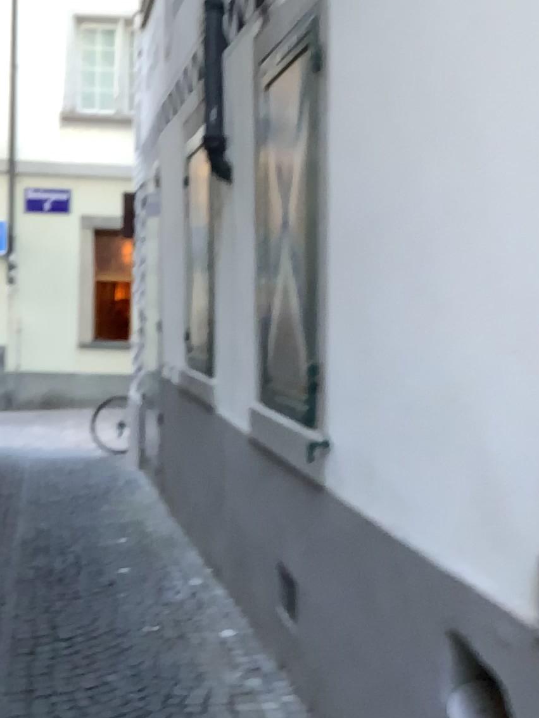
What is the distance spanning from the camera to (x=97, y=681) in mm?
3880

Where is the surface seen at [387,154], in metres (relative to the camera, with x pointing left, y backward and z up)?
(-0.33, -2.88, 0.58)

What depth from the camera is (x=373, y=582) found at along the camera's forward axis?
9.83 feet

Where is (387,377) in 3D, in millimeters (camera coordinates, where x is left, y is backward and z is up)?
(-337, -2914, -54)

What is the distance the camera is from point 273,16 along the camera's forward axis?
4.20m

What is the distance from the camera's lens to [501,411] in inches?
84.9

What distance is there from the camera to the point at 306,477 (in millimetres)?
3777

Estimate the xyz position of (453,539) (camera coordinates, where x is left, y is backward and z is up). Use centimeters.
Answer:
(-43, -241, -42)

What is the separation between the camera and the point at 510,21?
6.82 feet

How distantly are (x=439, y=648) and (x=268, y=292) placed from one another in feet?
7.28

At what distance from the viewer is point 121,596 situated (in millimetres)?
4988

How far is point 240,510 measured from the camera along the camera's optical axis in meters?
4.94

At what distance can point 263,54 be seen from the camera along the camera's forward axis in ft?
14.3

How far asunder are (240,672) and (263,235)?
183cm

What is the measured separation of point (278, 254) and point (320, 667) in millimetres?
1657
